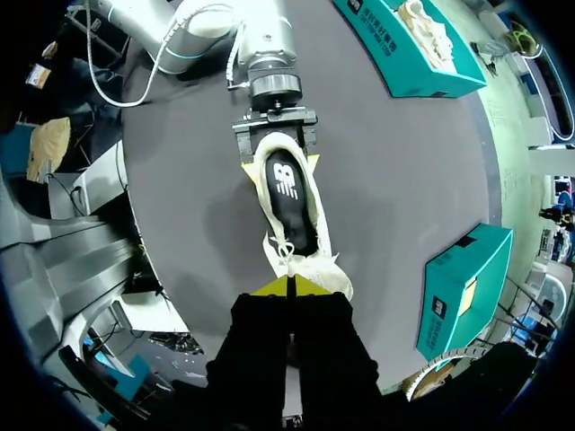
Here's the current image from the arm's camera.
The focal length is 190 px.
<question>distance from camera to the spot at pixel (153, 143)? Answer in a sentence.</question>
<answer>Looking through the camera, the spot at pixel (153, 143) is about 0.307 m away.</answer>
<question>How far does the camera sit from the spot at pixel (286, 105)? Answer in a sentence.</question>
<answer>The spot at pixel (286, 105) is at a depth of 0.253 m.</answer>
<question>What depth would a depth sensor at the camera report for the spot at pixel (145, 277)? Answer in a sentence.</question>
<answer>The camera sees the spot at pixel (145, 277) at a depth of 0.672 m.</answer>
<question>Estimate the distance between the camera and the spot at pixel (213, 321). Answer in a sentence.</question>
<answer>From the viewpoint of this photo, the spot at pixel (213, 321) is 0.354 m away.</answer>
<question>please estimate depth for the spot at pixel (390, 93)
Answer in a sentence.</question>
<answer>The distance from the camera to the spot at pixel (390, 93) comes out to 0.329 m.</answer>
